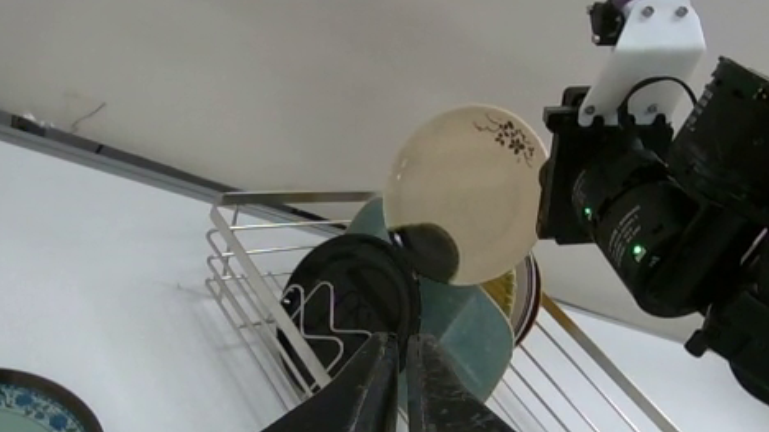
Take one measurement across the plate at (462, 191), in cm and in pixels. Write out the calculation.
Real span ≈ 14.7 cm
Edge pixels: (452, 282), (474, 105)
Span in the image = sqrt((474 - 452)^2 + (282 - 105)^2) = 178 px
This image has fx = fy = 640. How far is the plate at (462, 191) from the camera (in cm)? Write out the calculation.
Distance = focal length * real span / span in the image = 640 * 14.7 / 178 = 52.9 cm
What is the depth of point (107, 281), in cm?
57.5
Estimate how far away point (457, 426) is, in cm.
9.0
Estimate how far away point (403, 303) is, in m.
0.535
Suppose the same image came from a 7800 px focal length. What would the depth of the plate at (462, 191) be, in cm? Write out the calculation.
Distance = focal length * real span / span in the image = 7800 * 14.7 / 178 = 644.2 cm
